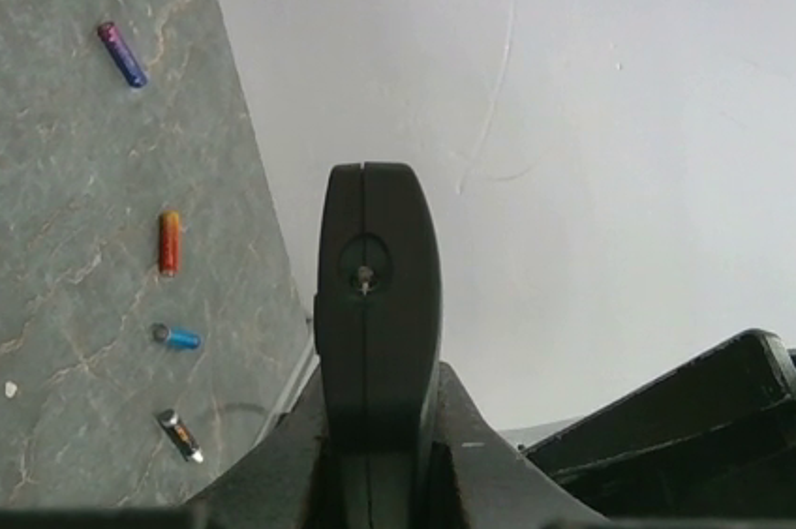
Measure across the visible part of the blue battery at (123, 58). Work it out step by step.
Physical span ≈ 4.4 cm
Endpoints: (103, 23), (141, 87)
Span in the image = √((141 - 103)² + (87 - 23)²) = 74 px
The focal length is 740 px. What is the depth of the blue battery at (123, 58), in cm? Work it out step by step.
Depth = focal length · physical span / span in the image = 740 · 4.4 / 74 = 44.0 cm
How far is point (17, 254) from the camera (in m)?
0.318
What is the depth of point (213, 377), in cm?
50.4
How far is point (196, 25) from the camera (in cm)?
61.7
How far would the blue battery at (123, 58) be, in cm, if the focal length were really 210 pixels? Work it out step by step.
Depth = focal length · physical span / span in the image = 210 · 4.4 / 74 = 12.5 cm
